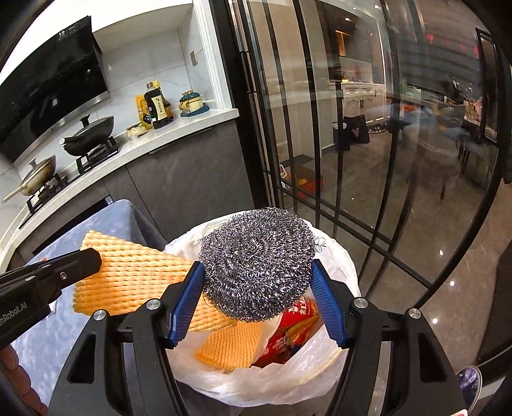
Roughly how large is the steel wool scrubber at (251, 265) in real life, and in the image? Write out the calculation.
Physical size ≈ 6.4 cm
Endpoints: (205, 272), (313, 258)
Apparent size = √((313 - 205)² + (272 - 258)²) = 109 px
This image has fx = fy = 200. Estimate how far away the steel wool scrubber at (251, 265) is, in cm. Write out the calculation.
Distance = focal length · physical size / apparent size = 200 · 6.4 / 109 = 11.7 cm
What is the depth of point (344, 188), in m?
0.56
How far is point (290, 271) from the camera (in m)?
0.10
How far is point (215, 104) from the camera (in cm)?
86.2
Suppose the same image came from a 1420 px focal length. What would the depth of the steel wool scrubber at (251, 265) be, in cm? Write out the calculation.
Distance = focal length · physical size / apparent size = 1420 · 6.4 / 109 = 83.4 cm
